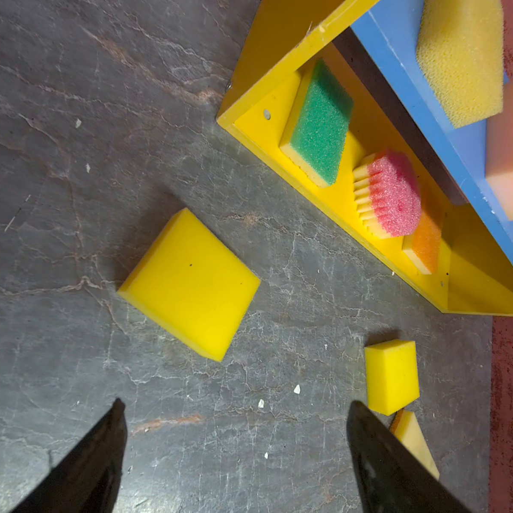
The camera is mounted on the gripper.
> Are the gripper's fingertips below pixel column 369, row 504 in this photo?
no
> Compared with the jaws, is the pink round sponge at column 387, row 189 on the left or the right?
right
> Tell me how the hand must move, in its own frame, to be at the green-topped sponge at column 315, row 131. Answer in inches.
right 3.4, up 2.4 and forward 10.3
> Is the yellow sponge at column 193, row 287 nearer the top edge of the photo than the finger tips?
yes
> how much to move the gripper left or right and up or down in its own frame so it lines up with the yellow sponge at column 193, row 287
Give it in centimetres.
left 2.9 and down 2.3
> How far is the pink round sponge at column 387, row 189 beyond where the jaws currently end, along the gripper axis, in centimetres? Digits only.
27.3
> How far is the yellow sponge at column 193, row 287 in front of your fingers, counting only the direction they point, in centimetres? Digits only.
11.3
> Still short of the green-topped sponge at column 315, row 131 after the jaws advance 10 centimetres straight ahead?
yes
